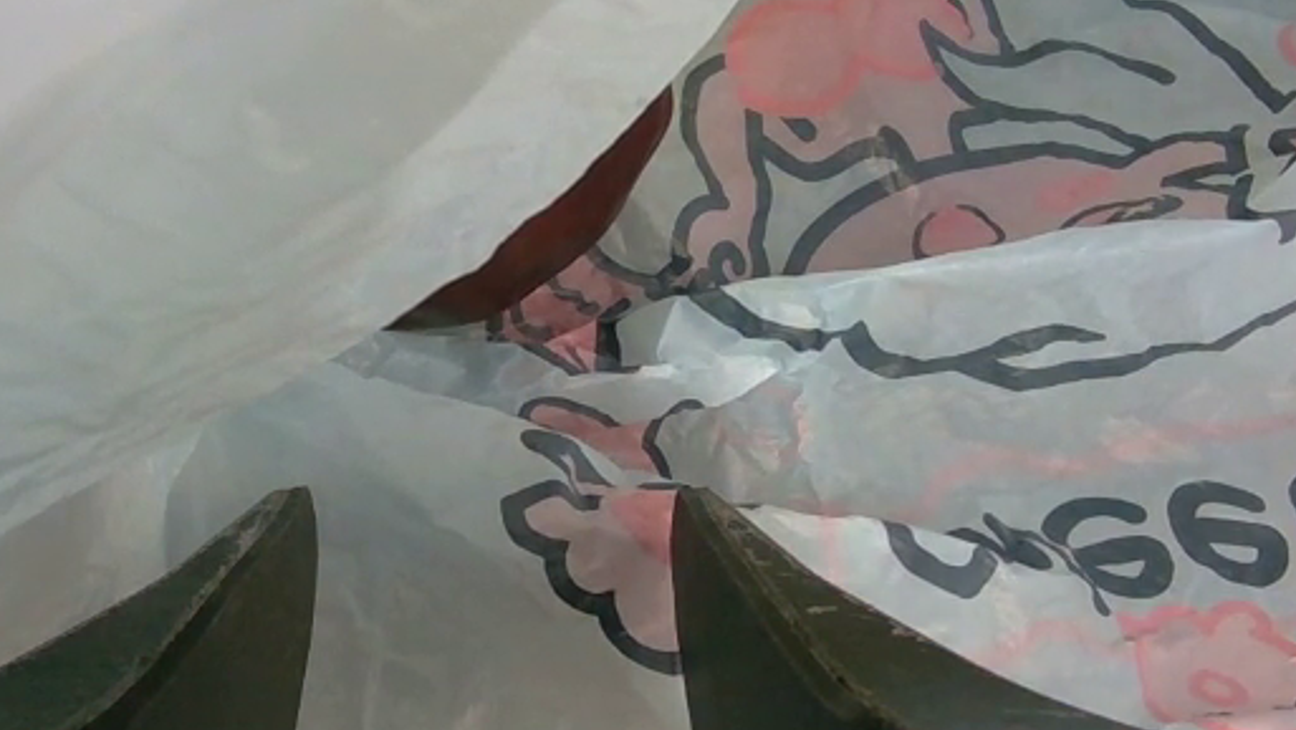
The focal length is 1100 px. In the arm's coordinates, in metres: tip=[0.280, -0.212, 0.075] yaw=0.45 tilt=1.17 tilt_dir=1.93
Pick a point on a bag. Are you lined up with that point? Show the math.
Bag: pixel (1059, 296)
Spot straight below the gripper: (482, 527)
Error right in the image ≈ 0.112 m
Error up in the image ≈ 0.048 m
Image right, in the arm's axes = (cos(yaw), sin(yaw)) = (cos(0.45), sin(0.45)) = (0.900, 0.435)
Image up, in the arm's axes = (-sin(yaw), cos(yaw)) = (-0.435, 0.900)
Move = error right × image right + error up × image up = 0.112 × (0.900, 0.435) + 0.048 × (-0.435, 0.900) = (0.080, 0.092) m
Goal = tip + move = (0.280, -0.212) + (0.080, 0.092) = (0.360, -0.120) m
Distance to move = √(0.080² + 0.092²) = 0.122 m
Lined up (within 0.02 m)? 0.122 ≥ 0.02, so no
